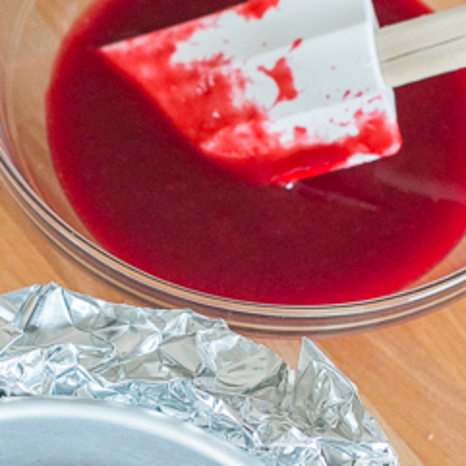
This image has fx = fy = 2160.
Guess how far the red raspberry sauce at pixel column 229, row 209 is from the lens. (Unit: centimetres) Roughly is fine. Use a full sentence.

The camera is separated from the red raspberry sauce at pixel column 229, row 209 by 73 centimetres.

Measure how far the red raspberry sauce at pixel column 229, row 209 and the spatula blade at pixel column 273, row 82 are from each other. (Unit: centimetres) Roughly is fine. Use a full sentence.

A string stretched from the red raspberry sauce at pixel column 229, row 209 to the spatula blade at pixel column 273, row 82 would measure 5 centimetres.

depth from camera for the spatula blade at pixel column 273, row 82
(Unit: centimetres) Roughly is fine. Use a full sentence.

The distance from the camera to the spatula blade at pixel column 273, row 82 is 73 centimetres.

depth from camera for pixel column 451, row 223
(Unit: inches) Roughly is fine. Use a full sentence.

The distance between the lens and pixel column 451, row 223 is 29 inches.

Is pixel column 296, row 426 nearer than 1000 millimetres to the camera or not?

Yes

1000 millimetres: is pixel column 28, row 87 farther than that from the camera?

No

